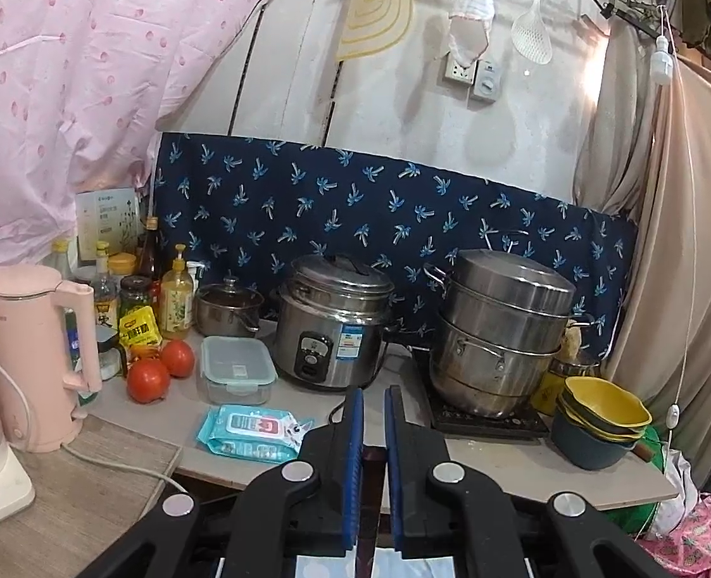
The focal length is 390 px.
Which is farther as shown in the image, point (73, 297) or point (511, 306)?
point (511, 306)

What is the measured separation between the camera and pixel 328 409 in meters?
0.766

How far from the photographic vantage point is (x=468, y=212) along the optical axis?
0.995 m

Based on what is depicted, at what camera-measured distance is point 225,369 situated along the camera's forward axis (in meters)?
0.700

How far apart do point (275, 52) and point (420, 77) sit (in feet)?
1.424

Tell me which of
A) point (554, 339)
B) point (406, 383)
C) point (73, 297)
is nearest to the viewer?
point (73, 297)

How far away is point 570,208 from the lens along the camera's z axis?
99.0cm

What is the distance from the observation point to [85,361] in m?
0.424

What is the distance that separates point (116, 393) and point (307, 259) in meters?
0.494

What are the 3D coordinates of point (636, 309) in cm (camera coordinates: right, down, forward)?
(82.8, 5.8, 93.2)

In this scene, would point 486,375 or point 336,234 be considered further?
point 336,234

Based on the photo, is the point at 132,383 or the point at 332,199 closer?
the point at 132,383

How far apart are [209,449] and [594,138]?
4.306ft

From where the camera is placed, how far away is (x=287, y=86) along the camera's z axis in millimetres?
1010

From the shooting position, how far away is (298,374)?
0.797 meters

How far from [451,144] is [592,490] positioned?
97.3cm

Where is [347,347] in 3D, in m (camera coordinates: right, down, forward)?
(-0.017, 0.121, 0.793)

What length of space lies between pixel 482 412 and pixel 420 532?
76.4cm

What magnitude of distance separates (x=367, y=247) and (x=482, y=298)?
1.305ft

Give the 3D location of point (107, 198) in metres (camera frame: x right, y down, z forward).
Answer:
(-0.618, -0.224, 0.806)

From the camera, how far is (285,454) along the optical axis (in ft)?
1.902

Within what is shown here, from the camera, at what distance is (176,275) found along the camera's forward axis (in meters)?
0.863

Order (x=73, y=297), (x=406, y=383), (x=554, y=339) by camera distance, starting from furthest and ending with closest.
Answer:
(x=406, y=383)
(x=554, y=339)
(x=73, y=297)
